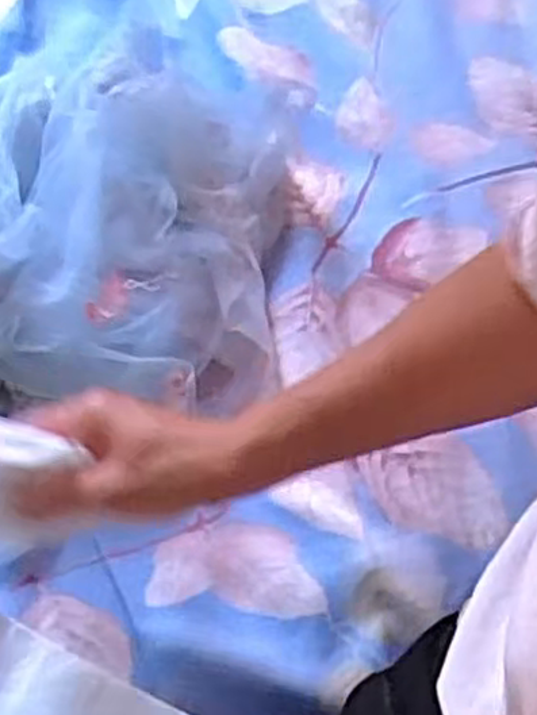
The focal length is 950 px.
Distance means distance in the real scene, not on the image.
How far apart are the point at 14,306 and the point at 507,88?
0.45 metres

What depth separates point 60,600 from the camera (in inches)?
23.65

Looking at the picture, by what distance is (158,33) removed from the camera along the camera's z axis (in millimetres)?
781

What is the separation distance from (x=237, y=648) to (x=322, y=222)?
328 millimetres

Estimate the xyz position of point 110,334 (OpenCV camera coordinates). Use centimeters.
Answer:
(-10.2, -1.5, 60.5)

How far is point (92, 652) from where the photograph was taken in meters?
0.59

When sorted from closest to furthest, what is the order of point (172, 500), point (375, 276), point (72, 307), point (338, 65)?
1. point (172, 500)
2. point (72, 307)
3. point (375, 276)
4. point (338, 65)

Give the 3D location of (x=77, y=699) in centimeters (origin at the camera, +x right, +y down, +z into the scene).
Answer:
(-12.0, 21.6, 57.3)

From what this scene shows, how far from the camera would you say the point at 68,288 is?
1.982 ft

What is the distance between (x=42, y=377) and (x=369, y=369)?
0.23m

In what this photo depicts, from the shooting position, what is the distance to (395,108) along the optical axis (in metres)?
0.78

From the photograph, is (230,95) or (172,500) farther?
(230,95)

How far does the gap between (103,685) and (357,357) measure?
0.876 feet

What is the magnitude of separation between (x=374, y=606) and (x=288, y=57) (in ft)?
1.47

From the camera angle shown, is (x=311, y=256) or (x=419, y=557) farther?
(x=311, y=256)

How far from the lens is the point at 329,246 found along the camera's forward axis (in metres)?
0.74

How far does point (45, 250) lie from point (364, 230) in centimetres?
25.7

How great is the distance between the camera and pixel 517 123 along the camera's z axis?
2.615 feet

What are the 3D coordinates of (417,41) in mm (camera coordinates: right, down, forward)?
(118, -255, 816)

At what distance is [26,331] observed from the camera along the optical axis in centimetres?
58.5

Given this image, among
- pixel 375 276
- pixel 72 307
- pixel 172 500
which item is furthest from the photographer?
pixel 375 276

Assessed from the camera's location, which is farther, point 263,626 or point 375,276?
point 375,276

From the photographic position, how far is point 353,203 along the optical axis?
29.50 inches
